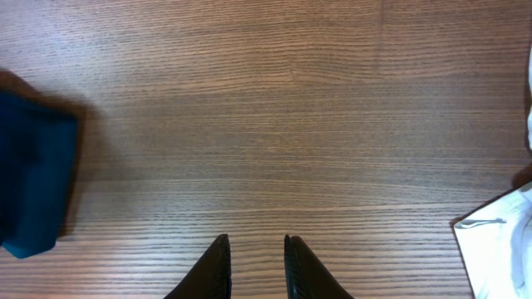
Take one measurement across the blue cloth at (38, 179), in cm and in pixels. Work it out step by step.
True size ≈ 15.4 cm
Edges: (38, 105), (38, 252)
Size in the image = 252 − 105 = 147 px
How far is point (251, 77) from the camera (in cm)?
24.4
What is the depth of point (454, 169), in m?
0.250
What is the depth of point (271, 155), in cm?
26.0
